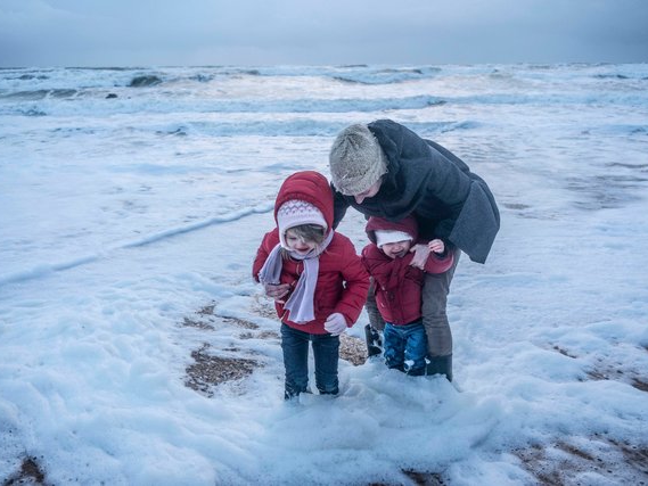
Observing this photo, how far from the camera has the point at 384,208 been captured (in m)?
2.38

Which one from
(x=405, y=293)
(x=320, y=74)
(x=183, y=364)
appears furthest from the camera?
(x=320, y=74)

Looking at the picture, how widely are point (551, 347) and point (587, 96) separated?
2194 cm

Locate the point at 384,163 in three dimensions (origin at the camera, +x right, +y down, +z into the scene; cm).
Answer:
(29, -38, 222)

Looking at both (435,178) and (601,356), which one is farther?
(601,356)

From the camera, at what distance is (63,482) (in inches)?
83.3

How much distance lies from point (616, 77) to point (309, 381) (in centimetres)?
3618

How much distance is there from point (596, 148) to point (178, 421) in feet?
37.5

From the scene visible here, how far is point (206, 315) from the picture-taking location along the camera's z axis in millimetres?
3859

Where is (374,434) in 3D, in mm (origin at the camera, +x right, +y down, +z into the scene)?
(263, 1010, 2470)

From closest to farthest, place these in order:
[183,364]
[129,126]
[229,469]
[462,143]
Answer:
[229,469], [183,364], [462,143], [129,126]

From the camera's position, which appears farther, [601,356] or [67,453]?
[601,356]

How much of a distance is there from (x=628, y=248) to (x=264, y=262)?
4388 millimetres

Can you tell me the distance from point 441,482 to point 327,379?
2.57ft

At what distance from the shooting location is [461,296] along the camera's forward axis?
4178mm

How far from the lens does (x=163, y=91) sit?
82.1ft

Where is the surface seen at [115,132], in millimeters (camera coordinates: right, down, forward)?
(-6332, -3353, 14027)

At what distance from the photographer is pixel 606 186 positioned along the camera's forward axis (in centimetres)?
763

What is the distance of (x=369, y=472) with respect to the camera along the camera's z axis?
2.27m

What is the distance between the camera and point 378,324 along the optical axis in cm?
304

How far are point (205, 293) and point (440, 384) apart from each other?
2.36 metres

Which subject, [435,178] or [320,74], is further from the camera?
[320,74]

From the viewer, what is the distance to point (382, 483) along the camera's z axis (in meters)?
2.23
